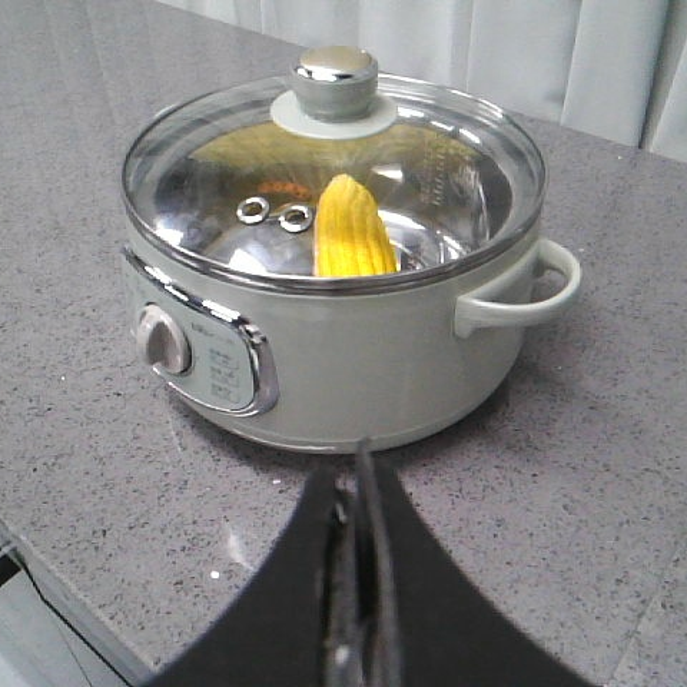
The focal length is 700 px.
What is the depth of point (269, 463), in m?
0.41
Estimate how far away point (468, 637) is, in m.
0.07
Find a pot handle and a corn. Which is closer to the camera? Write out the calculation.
Pot handle: pixel (475, 314), depth ≈ 33.7 cm
Corn: pixel (354, 246), depth ≈ 38.1 cm
Comparison: 33.7 < 38.1
Closer to the camera: pot handle
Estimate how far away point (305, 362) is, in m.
0.34
